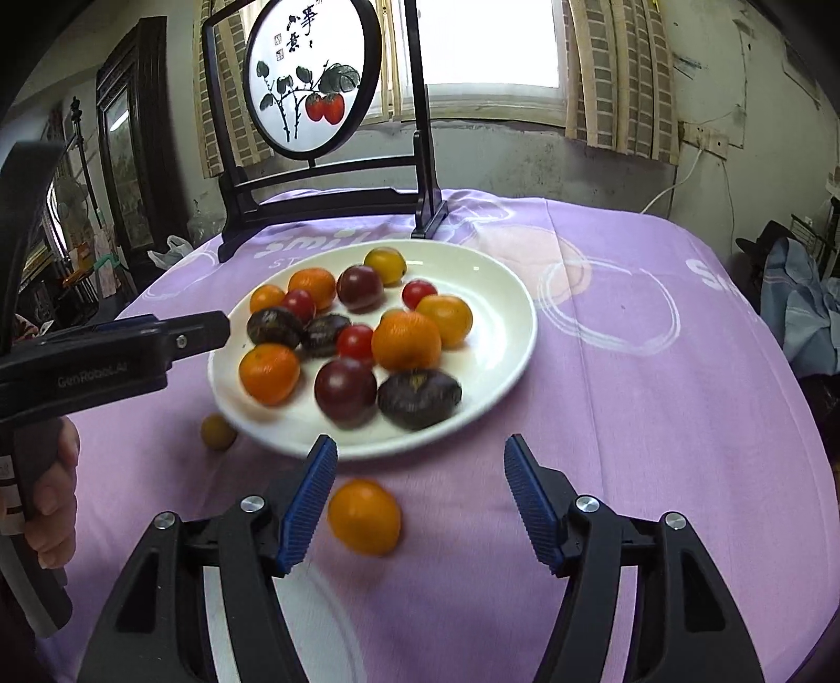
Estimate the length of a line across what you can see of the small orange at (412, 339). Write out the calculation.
Physical size ≈ 4.4 cm
Edge pixels: (371, 344), (440, 337)
Apparent size = √((440 − 371)² + (344 − 337)²) = 69 px
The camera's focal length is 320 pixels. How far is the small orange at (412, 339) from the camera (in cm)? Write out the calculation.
Distance = focal length × physical size / apparent size = 320 × 4.4 / 69 = 20.4 cm
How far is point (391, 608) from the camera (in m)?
0.120
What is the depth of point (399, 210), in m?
0.411
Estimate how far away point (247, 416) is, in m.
0.184
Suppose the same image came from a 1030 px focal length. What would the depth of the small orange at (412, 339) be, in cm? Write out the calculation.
Distance = focal length × physical size / apparent size = 1030 × 4.4 / 69 = 65.7 cm
